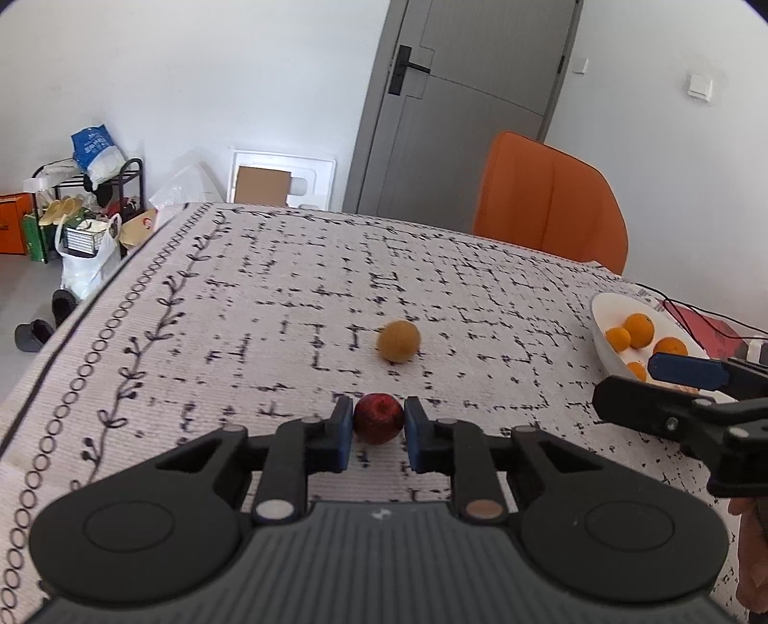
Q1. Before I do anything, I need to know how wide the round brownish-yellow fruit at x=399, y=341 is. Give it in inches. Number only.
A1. 1.1

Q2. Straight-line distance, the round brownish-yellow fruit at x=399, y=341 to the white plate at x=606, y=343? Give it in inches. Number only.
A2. 6.6

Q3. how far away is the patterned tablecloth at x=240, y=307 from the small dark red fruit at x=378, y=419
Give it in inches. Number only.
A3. 5.6

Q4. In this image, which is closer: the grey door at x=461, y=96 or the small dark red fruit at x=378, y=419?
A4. small dark red fruit

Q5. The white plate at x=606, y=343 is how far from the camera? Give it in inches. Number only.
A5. 9.4

